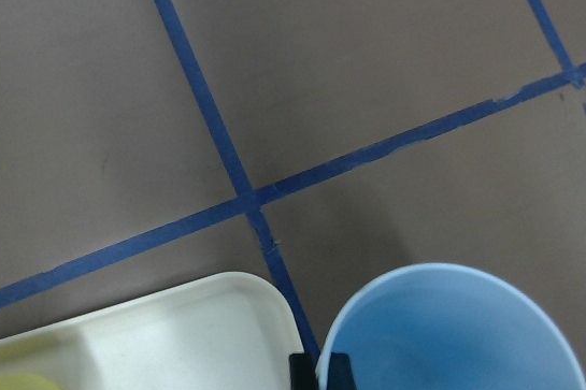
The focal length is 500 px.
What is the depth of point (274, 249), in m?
0.297
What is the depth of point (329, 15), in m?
0.322
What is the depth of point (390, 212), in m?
0.310
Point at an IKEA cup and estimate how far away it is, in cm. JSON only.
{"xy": [446, 346], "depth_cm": 20.3}
